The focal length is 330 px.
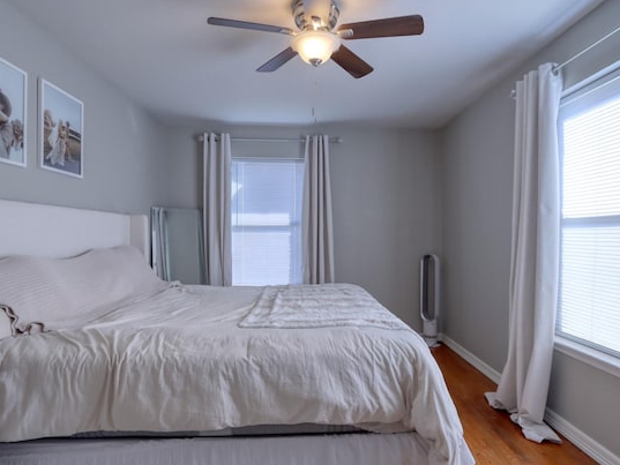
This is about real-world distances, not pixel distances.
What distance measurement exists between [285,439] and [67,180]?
2.15m

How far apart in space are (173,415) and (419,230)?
127 inches

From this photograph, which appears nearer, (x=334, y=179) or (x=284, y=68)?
(x=284, y=68)

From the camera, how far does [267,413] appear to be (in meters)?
1.29

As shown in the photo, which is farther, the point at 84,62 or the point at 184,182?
the point at 184,182

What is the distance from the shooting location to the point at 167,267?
3509mm

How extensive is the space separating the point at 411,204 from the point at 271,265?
1785 millimetres

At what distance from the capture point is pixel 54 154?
2174mm

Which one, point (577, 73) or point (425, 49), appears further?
point (425, 49)

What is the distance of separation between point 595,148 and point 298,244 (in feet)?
9.10

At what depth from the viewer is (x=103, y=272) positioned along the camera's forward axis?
7.03ft

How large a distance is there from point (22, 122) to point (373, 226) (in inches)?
122

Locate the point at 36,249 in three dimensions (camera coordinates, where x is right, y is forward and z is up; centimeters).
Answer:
(-151, 191, -10)

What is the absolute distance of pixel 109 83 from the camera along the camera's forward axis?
2768 millimetres

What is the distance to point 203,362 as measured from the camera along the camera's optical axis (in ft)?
4.33

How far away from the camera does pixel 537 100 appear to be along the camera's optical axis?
1987 millimetres

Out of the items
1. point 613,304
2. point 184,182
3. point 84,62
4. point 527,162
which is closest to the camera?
point 613,304

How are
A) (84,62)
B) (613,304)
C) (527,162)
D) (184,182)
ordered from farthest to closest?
(184,182) > (84,62) > (527,162) > (613,304)

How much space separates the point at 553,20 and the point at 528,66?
46cm

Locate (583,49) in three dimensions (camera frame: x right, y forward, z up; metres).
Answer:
(1.55, 1.81, 1.04)

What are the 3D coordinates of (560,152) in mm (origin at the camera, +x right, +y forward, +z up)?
(1568, 1996, 498)

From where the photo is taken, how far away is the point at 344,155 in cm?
386

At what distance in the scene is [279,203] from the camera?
12.7 ft
